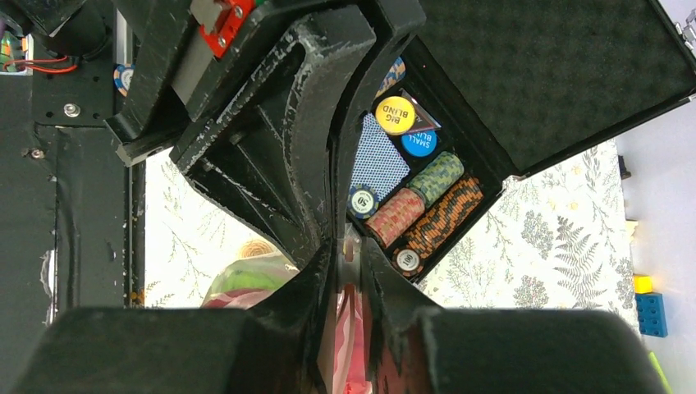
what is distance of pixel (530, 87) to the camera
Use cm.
41.4 cm from the camera.

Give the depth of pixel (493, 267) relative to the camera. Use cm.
Somewhere near 49.4 cm.

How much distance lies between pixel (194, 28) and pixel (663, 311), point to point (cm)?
About 73.6 cm, straight-line.

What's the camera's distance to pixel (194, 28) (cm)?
About 8.2 cm.

